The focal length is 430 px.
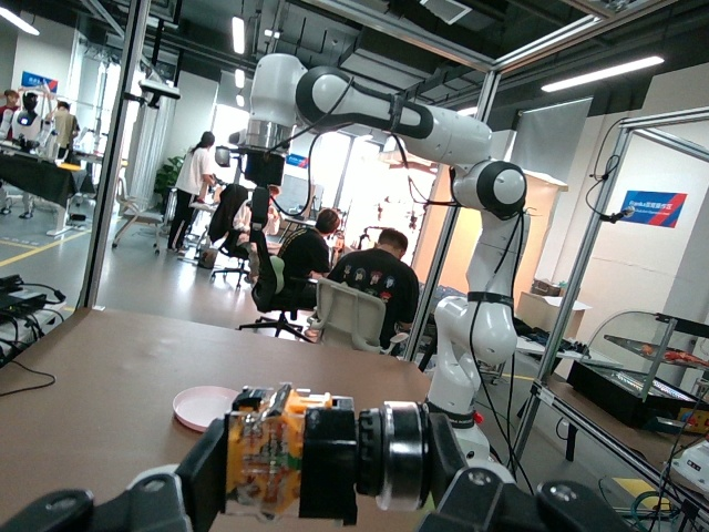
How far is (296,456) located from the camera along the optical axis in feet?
0.444

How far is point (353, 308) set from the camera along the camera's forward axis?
237.0 cm

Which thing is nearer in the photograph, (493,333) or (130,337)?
(493,333)

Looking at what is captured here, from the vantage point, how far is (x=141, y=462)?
0.769 metres

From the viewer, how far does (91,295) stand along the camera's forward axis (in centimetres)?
139.1

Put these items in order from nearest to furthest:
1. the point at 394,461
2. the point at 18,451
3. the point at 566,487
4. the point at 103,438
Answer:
the point at 566,487 → the point at 394,461 → the point at 18,451 → the point at 103,438

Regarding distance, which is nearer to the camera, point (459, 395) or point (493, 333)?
point (493, 333)

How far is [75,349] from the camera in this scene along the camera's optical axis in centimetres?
112.5

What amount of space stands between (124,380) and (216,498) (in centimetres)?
106.2

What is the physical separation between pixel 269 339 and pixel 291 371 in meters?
0.268

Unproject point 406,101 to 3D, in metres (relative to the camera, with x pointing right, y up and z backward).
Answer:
(0.091, 0.323, -0.818)

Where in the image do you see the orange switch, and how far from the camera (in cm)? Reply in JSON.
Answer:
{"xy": [271, 450], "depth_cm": 13.5}

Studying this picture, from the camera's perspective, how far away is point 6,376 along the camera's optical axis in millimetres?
927

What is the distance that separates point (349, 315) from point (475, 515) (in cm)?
230.2

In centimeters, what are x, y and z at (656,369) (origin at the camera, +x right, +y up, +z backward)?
(115.5, -38.3, -164.8)

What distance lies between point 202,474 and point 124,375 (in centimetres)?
109.8

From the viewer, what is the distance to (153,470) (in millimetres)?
757

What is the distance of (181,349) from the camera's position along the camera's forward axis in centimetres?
130.1
